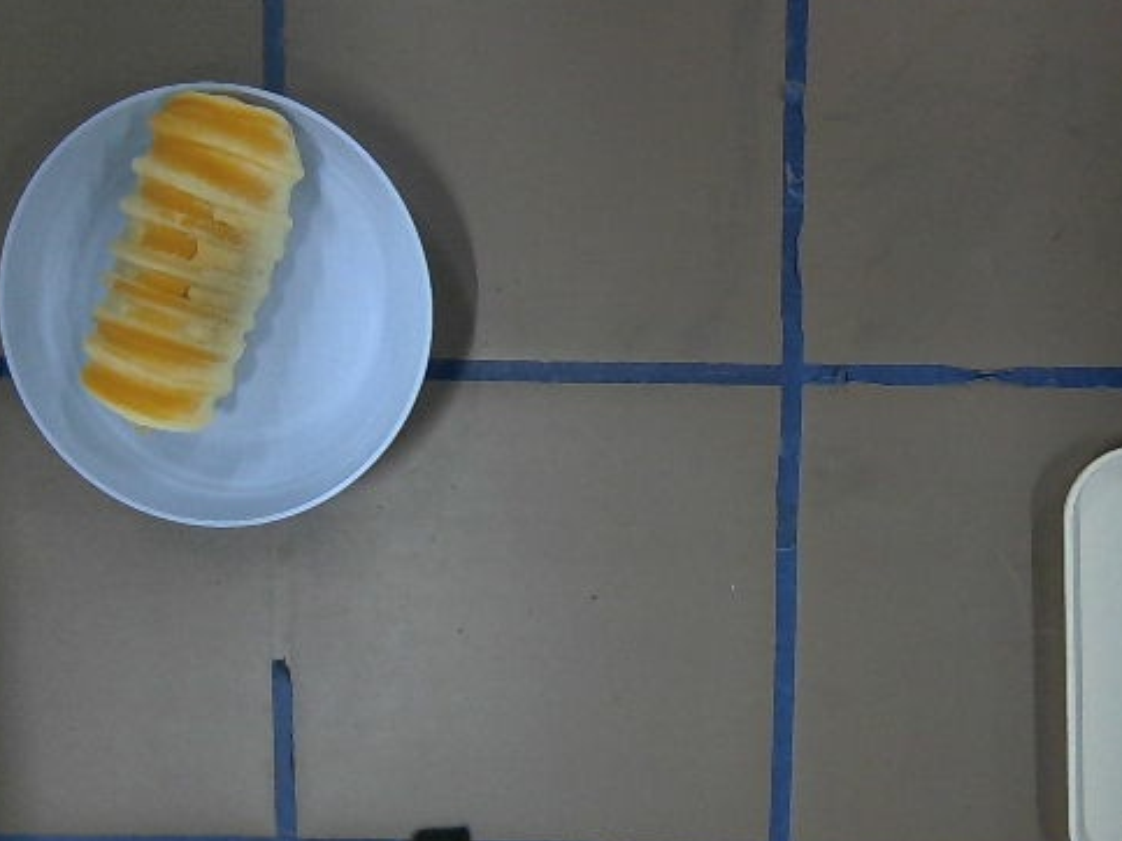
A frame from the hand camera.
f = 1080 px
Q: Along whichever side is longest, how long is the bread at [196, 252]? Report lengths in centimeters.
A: My estimate is 14.9 cm.
